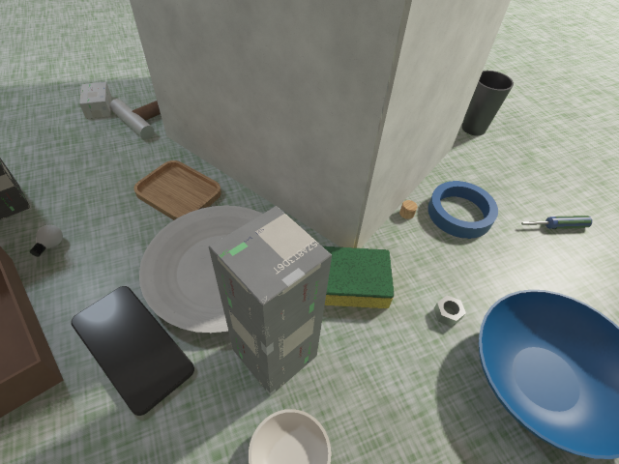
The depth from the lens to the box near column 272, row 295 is 30.4 centimetres.
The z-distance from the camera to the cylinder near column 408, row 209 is 62.3 centimetres.
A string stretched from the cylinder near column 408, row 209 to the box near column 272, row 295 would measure 37.5 centimetres.
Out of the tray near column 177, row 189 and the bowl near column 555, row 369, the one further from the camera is the tray.
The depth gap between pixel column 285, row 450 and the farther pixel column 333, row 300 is 10.2 centimetres.
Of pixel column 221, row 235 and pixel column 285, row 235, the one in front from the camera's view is pixel column 285, row 235.
